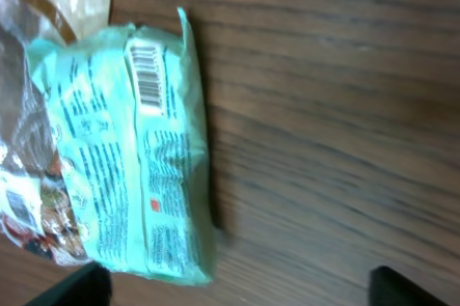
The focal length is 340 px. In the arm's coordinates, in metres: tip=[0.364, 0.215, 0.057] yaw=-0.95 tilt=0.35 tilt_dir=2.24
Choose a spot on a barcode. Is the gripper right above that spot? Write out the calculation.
Barcode: pixel (144, 55)
Spot straight below the gripper: (297, 179)
Offset right in the image ~ -0.058 m
Offset up in the image ~ 0.053 m
Image right, in the arm's axes = (cos(yaw), sin(yaw)) = (cos(-0.95), sin(-0.95)) = (0.582, -0.813)
Image up, in the arm's axes = (-sin(yaw), cos(yaw)) = (0.813, 0.582)
Move = offset right * image right + offset up * image up = -0.058 * (0.582, -0.813) + 0.053 * (0.813, 0.582) = (0.009, 0.078) m
Target = tip + move = (0.364, 0.215) + (0.009, 0.078) = (0.373, 0.293) m
Distance to move = sqrt(0.009**2 + 0.078**2) = 0.079 m
Lined up (within 0.02 m)? 0.079 >= 0.02, so no
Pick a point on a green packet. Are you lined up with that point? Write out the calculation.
Green packet: pixel (117, 82)
Spot straight below the gripper: (297, 179)
Offset right in the image ~ -0.071 m
Offset up in the image ~ 0.042 m
Image right, in the arm's axes = (cos(yaw), sin(yaw)) = (cos(-0.95), sin(-0.95)) = (0.582, -0.813)
Image up, in the arm's axes = (-sin(yaw), cos(yaw)) = (0.813, 0.582)
Move = offset right * image right + offset up * image up = -0.071 * (0.582, -0.813) + 0.042 * (0.813, 0.582) = (-0.007, 0.082) m
Target = tip + move = (0.364, 0.215) + (-0.007, 0.082) = (0.357, 0.297) m
Distance to move = sqrt((-0.007)**2 + 0.082**2) = 0.082 m
Lined up (within 0.02 m)? 0.082 >= 0.02, so no
